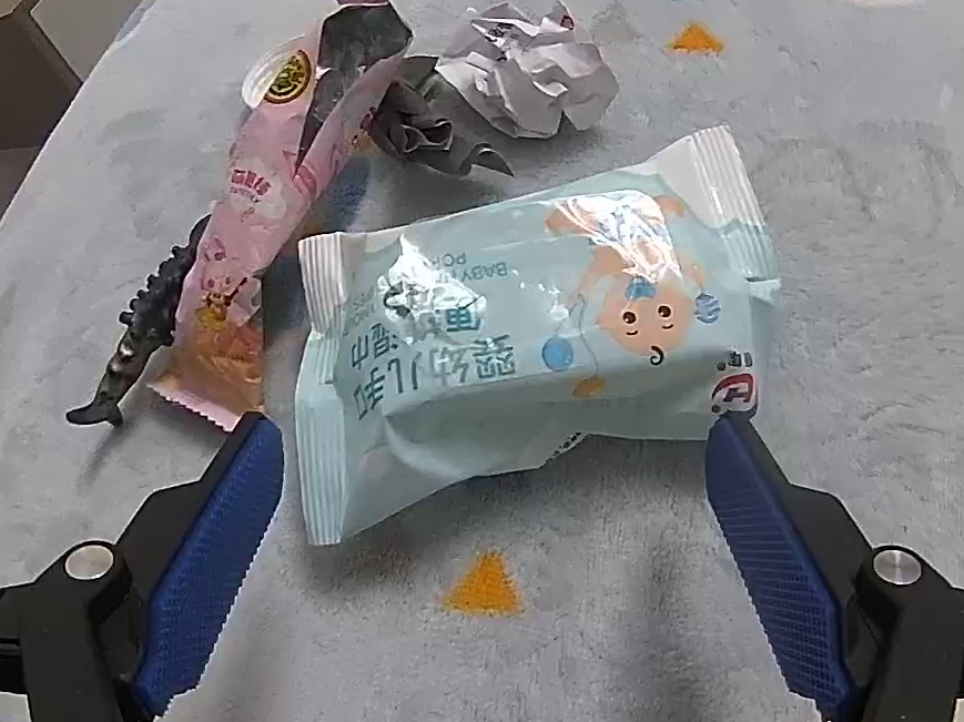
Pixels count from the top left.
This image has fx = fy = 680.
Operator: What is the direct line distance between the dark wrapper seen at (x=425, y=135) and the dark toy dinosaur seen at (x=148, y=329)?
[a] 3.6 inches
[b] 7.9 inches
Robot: [a] 3.6 inches
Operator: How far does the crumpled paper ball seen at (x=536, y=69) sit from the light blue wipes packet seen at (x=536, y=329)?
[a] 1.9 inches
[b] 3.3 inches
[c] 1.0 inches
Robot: [b] 3.3 inches
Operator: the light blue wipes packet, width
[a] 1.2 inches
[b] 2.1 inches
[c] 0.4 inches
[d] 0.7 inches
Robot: [b] 2.1 inches
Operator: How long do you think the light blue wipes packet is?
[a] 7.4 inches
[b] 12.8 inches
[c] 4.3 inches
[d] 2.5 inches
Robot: [c] 4.3 inches
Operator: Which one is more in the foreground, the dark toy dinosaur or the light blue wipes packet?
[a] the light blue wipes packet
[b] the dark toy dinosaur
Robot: [a] the light blue wipes packet
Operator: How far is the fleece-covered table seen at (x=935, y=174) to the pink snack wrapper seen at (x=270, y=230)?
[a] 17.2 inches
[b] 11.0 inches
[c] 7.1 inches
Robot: [c] 7.1 inches
